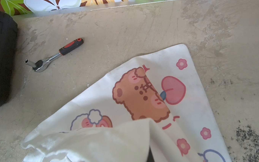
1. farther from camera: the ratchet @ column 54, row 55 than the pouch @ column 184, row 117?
yes
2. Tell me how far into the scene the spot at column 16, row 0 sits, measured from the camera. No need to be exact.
46 cm
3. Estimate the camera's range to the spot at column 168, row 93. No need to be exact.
26 cm
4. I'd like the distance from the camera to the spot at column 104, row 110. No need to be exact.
24 cm
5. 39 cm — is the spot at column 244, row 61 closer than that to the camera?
yes
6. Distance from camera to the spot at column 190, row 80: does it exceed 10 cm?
yes
